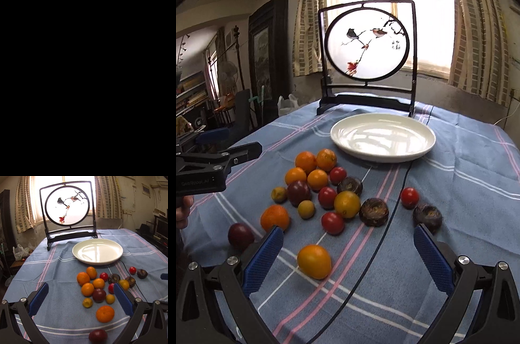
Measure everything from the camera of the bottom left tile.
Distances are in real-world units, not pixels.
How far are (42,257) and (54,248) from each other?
0.387 ft

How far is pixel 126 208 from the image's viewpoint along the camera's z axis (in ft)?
3.28

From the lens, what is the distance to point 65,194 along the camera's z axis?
14.65 inches

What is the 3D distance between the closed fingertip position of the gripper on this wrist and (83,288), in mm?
91

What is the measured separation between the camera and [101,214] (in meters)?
0.96

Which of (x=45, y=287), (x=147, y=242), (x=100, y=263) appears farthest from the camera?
(x=147, y=242)

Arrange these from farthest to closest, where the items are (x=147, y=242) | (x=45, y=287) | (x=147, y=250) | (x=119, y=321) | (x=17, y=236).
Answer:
(x=17, y=236) → (x=147, y=242) → (x=147, y=250) → (x=119, y=321) → (x=45, y=287)

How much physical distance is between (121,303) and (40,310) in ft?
0.72

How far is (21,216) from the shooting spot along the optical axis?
76.1 cm

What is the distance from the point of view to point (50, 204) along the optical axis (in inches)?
15.14

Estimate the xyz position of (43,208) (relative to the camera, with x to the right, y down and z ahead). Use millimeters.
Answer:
(-260, -340, 389)

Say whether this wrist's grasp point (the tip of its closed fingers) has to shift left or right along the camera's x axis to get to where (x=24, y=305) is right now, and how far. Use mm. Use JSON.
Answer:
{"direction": "left", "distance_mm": 51}

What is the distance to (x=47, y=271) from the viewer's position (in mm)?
321

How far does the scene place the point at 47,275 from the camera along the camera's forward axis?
0.29 meters

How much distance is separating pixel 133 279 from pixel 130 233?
1.952 ft

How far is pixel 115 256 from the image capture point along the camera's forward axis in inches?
14.12

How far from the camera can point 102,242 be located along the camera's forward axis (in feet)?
1.57

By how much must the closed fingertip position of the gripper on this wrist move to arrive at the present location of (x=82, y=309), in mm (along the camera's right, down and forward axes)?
(3, 96, 54)

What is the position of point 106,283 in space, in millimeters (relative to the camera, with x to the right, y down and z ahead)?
(76, 78, 252)

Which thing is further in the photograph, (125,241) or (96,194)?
(96,194)

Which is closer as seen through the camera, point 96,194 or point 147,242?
point 147,242

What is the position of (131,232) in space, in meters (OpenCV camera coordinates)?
(0.479, -0.279, 0.669)

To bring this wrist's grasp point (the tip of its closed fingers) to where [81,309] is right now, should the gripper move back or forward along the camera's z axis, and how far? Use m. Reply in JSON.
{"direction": "forward", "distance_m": 0.052}

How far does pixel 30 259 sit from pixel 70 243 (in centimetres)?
28.6

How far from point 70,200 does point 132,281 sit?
0.55 meters

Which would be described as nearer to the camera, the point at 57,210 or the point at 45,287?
the point at 45,287

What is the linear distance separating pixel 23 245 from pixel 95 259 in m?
1.47
